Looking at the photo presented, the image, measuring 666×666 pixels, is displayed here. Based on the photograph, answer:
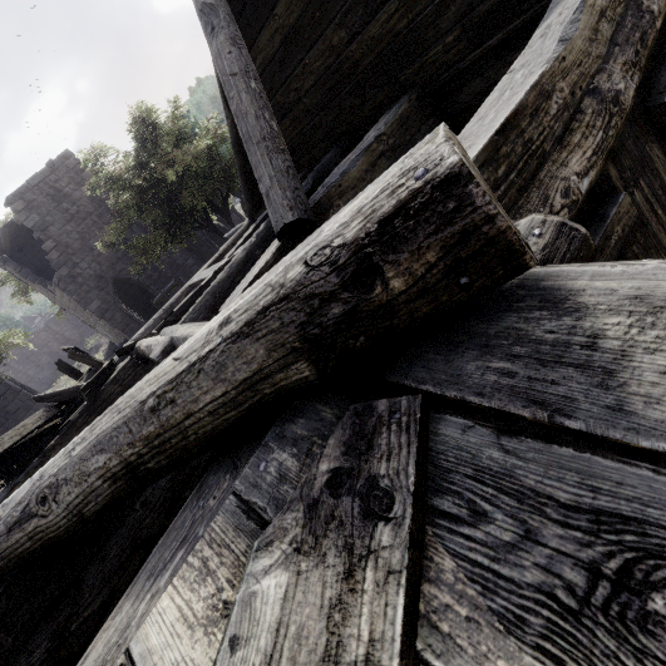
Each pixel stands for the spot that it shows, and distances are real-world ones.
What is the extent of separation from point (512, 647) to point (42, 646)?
3.67 m

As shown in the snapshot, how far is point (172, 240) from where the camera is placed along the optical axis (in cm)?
1772

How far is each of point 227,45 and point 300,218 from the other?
2.67 metres

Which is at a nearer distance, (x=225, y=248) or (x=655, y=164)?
(x=655, y=164)

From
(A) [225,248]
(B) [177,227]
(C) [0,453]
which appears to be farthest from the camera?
(B) [177,227]

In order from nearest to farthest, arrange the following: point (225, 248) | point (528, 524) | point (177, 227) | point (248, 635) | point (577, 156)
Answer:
point (528, 524) < point (248, 635) < point (577, 156) < point (225, 248) < point (177, 227)

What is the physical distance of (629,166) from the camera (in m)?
2.97

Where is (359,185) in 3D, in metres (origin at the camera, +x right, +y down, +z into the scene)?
(0.32, -1.76, 4.72)

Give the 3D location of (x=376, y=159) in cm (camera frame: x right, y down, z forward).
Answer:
(55, -213, 489)

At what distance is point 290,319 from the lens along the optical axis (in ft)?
3.83

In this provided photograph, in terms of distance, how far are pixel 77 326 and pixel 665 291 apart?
59.6 metres

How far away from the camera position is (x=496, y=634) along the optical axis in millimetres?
702

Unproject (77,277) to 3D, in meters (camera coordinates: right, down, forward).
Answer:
(-13.04, -2.85, 20.70)

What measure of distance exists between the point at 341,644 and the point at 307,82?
23.9 ft

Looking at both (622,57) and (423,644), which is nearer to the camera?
(423,644)

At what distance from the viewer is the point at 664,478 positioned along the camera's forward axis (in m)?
0.70

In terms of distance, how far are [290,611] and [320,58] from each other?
688 centimetres

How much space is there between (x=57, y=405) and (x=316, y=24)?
7214 millimetres

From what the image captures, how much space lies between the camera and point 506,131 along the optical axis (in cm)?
219

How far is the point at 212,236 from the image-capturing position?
2926cm

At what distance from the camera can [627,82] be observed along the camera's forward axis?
2.76 m

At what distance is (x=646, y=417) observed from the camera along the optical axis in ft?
2.49

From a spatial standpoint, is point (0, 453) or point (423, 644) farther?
point (0, 453)
